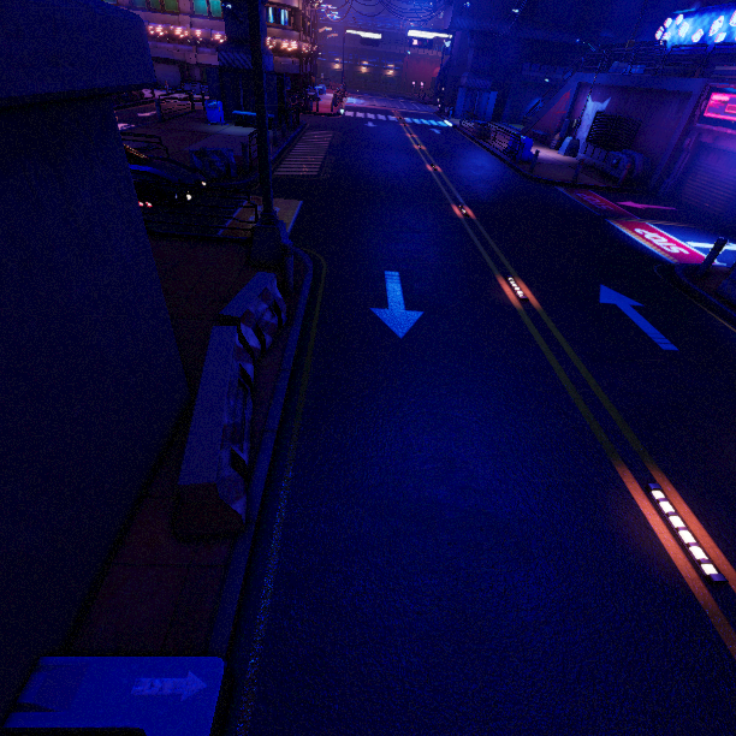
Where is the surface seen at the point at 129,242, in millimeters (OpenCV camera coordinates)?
(-2212, -1167, 3593)

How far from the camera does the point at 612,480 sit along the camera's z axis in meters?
5.04

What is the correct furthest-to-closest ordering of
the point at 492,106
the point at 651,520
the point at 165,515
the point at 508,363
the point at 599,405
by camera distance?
the point at 492,106, the point at 508,363, the point at 599,405, the point at 651,520, the point at 165,515

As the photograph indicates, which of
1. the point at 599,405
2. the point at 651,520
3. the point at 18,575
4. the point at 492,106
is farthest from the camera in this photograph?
the point at 492,106

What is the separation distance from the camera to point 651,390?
6652 mm

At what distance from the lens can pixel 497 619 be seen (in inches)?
143

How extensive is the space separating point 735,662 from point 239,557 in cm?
470

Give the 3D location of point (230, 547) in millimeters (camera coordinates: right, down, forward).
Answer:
(-1336, 1745, 3762)

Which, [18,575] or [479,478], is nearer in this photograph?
[18,575]

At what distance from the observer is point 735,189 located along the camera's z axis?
1615 centimetres

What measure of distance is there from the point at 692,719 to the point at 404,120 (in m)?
42.4

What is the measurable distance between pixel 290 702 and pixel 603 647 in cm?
282

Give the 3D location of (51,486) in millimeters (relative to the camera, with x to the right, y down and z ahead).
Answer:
(-2282, 852, 2806)

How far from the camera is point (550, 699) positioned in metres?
3.20

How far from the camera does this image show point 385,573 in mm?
3882

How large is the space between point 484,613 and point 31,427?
158 inches

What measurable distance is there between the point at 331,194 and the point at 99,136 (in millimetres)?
12333

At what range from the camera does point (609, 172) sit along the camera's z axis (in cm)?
2093

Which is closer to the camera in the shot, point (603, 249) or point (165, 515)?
point (165, 515)

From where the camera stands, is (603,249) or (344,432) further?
(603,249)

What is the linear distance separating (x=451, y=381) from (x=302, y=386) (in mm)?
2429

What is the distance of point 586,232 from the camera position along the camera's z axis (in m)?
13.6

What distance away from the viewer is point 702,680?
3.39 meters
